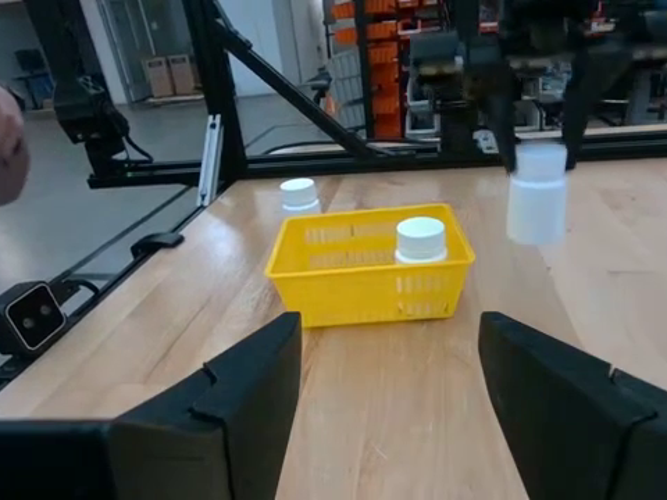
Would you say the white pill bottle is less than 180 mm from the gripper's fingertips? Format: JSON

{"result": false}

